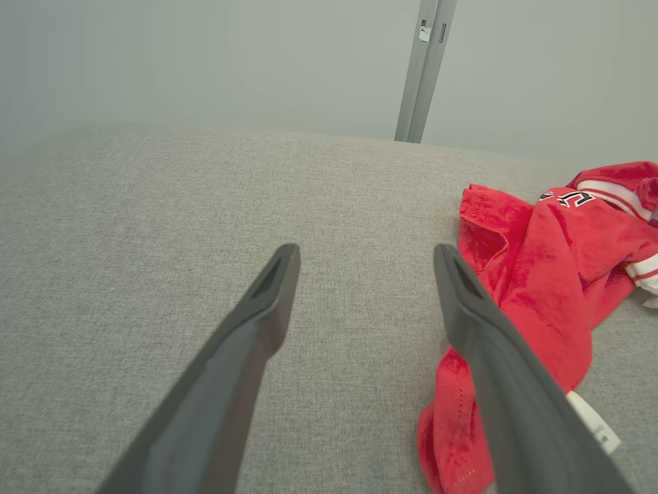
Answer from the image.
Q: Depth reading at pixel (440, 65) (cm)?
A: Around 68.7 centimeters.
Q: Which object has the greater depth, pixel (273, 282) or pixel (122, 105)?
A: Pixel (122, 105) is more distant.
Q: Pick the nearer of pixel (41, 447) and pixel (150, 337).
A: Pretty sure it's pixel (41, 447).
Q: Distance between pixel (274, 434) and pixel (122, 105) please
Measure in cm.
A: My estimate is 81.0 centimeters.
Q: Pixel (472, 446) closer than 7 centimeters to the lens? Reply YES or NO.
A: NO
Q: How much distance lies between pixel (472, 446) and pixel (150, 337), point to point (cm)?
A: Estimated: 18.1 centimeters.
Q: For this image, determine the depth of pixel (274, 434). Measure in cm.
A: Estimated at 16.8 centimeters.
